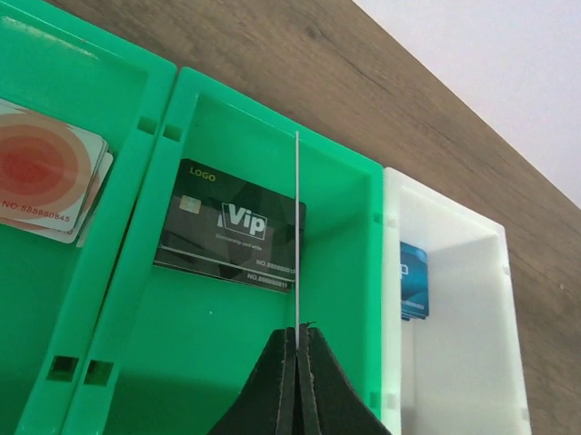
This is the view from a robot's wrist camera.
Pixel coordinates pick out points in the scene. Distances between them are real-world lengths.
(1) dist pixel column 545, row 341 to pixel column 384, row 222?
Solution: approx. 33.6cm
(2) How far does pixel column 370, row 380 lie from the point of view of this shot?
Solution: approx. 15.9cm
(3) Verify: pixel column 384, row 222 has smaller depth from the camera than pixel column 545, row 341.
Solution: yes
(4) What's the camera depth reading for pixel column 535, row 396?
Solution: approx. 35.0cm
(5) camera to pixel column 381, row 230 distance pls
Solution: approx. 19.1cm
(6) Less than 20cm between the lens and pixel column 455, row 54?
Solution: no
